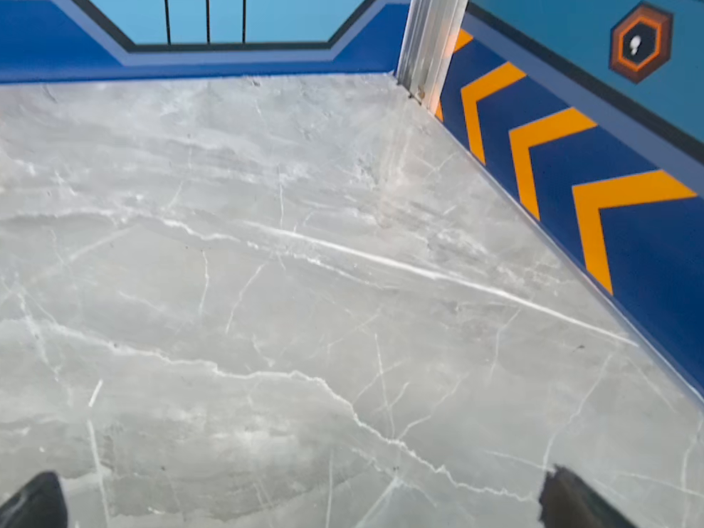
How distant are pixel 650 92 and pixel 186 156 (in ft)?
1.045

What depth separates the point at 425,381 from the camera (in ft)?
0.794

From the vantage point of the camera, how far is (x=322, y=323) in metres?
0.254

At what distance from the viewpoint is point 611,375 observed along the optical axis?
0.873 ft

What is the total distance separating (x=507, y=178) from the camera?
46.8cm

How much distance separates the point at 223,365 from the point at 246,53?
34.5 centimetres

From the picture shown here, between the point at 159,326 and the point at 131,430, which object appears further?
the point at 159,326

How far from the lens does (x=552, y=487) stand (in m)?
0.099

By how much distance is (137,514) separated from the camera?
0.177m

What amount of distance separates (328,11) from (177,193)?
0.272 meters

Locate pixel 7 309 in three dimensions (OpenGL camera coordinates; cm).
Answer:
(-17.1, -2.1, -22.3)

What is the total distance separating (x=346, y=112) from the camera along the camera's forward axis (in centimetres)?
42.0

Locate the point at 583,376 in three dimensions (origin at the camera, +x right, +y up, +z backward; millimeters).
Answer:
(116, -52, -263)

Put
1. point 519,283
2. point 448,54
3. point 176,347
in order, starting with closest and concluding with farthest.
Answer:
1. point 176,347
2. point 519,283
3. point 448,54

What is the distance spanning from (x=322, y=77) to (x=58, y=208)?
0.279 m

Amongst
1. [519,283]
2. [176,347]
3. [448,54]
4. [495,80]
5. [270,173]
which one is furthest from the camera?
[448,54]

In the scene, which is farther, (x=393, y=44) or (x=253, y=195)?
(x=393, y=44)

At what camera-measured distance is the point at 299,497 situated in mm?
193

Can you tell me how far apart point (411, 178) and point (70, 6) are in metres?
0.325

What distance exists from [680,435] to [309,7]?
0.426 meters

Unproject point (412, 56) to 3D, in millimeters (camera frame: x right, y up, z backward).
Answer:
(65, 216, -521)

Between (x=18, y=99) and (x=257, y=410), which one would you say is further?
(x=18, y=99)

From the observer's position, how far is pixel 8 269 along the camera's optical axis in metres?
0.238
